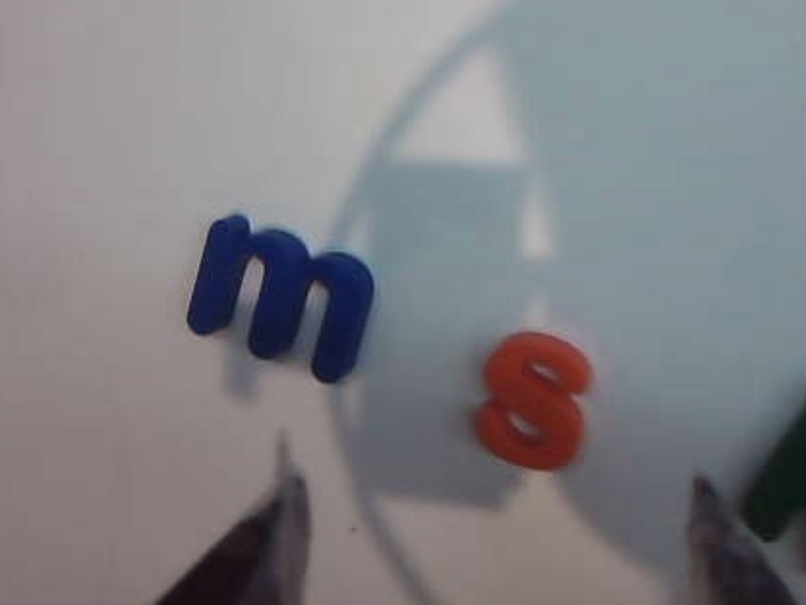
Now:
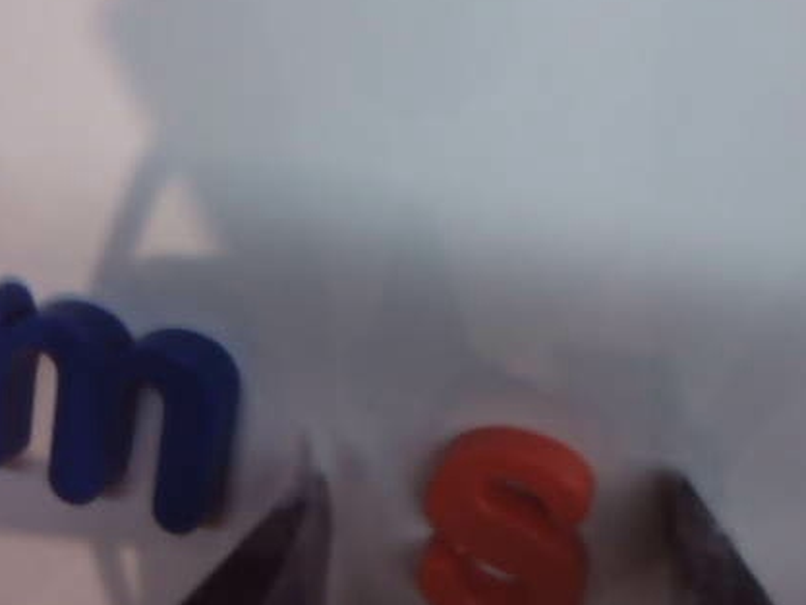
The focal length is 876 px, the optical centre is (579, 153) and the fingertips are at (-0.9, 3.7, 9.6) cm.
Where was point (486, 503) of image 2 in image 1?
[523, 378]
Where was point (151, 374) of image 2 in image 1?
[322, 277]
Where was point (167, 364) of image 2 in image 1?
[332, 272]
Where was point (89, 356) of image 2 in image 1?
[283, 263]
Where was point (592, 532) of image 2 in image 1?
[588, 403]
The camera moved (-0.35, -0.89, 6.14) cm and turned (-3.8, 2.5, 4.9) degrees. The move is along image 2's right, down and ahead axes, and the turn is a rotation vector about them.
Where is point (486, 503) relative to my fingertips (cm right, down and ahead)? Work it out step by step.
Same point in image 1: (523, 378)
Lens distortion: small
Corrected for the turn = (523, 378) rotated by (3.8, -2.5, -4.9) degrees = (502, 323)
Disparity in y = 323 - 503 = -180 px
Pixels from centre = 323 - 153 = 170 px
Depth = (focal length · move down - pixels from centre · move ahead) / disparity = (876 · (-0.89) - 170 · 6.14) / (-180) = (-779.64 - 1043.8) / (-180) = -1823.44 / (-180) = 10.1 cm
Right of the camera = (x - centre x) · depth / focal length = (486 - 579) · 10.1 / 876 = -1.1 cm
Down from the camera = (y - centre y) · depth / focal length = (503 - 153) · 10.1 / 876 = 4.0 cm
Offset = (right, down, depth) - fingertips = (-1.1, 4.0, 10.1) - (-0.9, 3.7, 9.6) = (-0.2, 0.3, 0.5) cm
Is that point where the fingertips would close? yes
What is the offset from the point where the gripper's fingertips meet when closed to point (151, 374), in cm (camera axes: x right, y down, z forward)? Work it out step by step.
Same point in image 1: (322, 277)
Lens distortion: small
Corrected for the turn = (322, 277) rotated by (3.8, -2.5, -4.9) degrees = (291, 243)
Disparity in x = 291 - 151 = 140 px
Pixels from centre = 291 - 579 = -288 px
Depth = (focal length · move right - pixels from centre · move ahead) / disparity = (876 · (-0.35) - (-288) · 6.14) / 140 = (-306.6 - (-1768.32)) / 140 = 1461.72 / 140 = 10.4 cm
Right of the camera = (x - centre x) · depth / focal length = (151 - 579) · 10.4 / 876 = -5.1 cm
Down from the camera = (y - centre y) · depth / focal length = (374 - 153) · 10.4 / 876 = 2.6 cm
Offset = (right, down, depth) - fingertips = (-5.1, 2.6, 10.4) - (-0.9, 3.7, 9.6) = (-4.2, -1.1, 0.8) cm
Is that point where the fingertips would close? maybe
